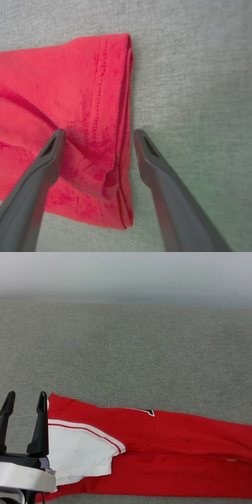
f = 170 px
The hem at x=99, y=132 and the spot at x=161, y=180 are 0.05 m apart.
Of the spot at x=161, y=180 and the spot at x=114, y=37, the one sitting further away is the spot at x=114, y=37.
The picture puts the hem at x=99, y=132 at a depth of 0.11 m.
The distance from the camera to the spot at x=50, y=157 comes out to 0.08 m.
